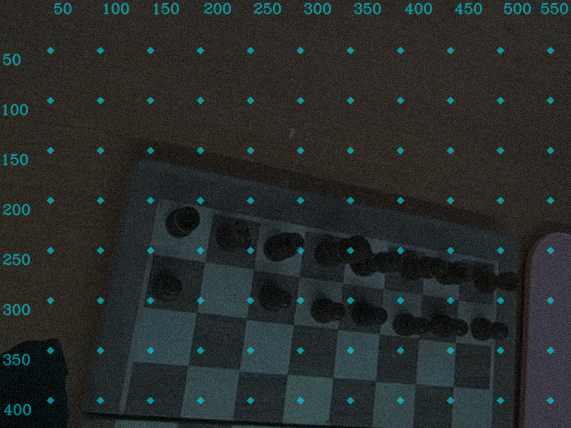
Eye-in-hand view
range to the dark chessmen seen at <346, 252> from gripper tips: 23.9 cm.
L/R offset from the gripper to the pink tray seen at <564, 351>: Right: 19.1 cm.
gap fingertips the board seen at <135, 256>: 25.6 cm.
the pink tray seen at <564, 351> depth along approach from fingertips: 28.4 cm.
